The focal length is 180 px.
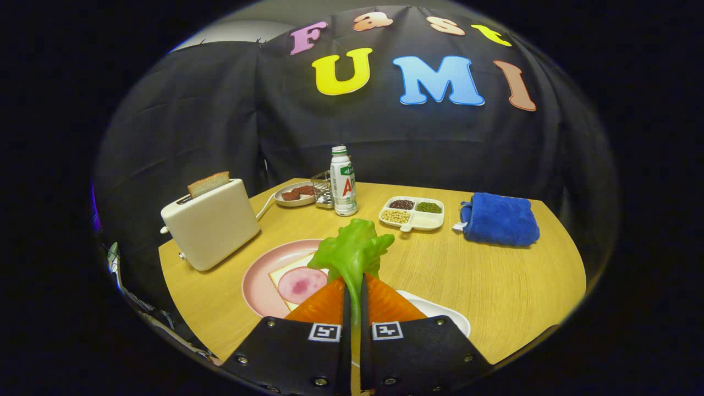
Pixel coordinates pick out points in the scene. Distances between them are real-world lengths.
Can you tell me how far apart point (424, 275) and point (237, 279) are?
344 mm

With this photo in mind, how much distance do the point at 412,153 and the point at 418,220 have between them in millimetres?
372

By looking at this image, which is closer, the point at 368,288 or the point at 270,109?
the point at 368,288

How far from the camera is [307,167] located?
0.849 meters

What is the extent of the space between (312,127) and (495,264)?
86.6cm

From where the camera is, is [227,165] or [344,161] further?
[227,165]

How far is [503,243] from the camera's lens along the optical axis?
254 mm

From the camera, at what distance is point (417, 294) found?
0.704ft

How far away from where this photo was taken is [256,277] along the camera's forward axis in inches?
9.50

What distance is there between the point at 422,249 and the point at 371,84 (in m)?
0.697

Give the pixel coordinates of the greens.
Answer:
(352,252)

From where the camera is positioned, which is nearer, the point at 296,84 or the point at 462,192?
the point at 462,192

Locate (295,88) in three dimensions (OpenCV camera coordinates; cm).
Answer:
(-30.8, -64.3, 66.5)

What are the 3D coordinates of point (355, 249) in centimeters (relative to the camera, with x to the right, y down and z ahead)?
(-0.2, 4.9, 14.7)

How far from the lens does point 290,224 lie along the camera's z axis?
0.447 metres

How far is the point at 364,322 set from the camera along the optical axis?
70 millimetres

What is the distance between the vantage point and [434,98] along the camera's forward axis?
504 mm

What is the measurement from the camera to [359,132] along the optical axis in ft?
2.241

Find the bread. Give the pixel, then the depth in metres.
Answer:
(281, 273), 0.246 metres
